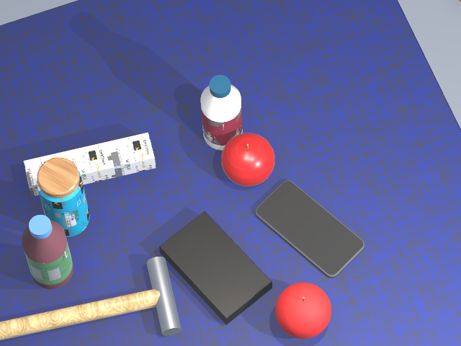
How far are the jar near [63, 194] and the bottle near [220, 112] from each other in meters? Number only.
0.26
From this vantage point, how far off is the hammer near [107, 308] in meters? Number only.
2.47
More than 1.8 m between the camera and the box near [101, 160]? (yes/no)
yes
Depth of the jar near [63, 194] from the viewer in meters? Number only.
2.42
Find the depth of the point at [60, 200]. (in meters) Number only.
2.43
how far apart the point at [149, 264] and the hammer near [107, 308]
(in meters) Number only.
0.09
Find the depth of the point at [223, 113]. (in meters) Number only.
2.51
Let me know the depth of the bottle near [220, 112]. (in meters) Number only.
2.51
